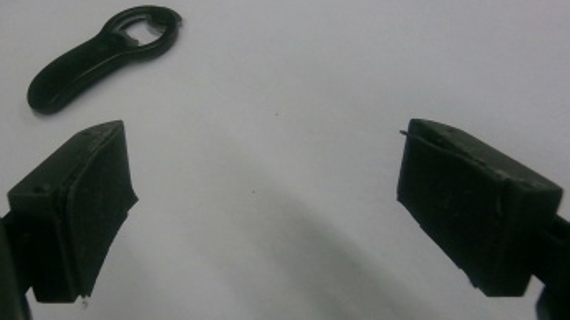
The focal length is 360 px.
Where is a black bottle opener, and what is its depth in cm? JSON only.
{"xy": [111, 50], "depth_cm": 20.4}
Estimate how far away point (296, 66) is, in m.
0.191
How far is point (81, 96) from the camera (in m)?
0.199
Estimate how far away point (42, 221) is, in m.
0.066
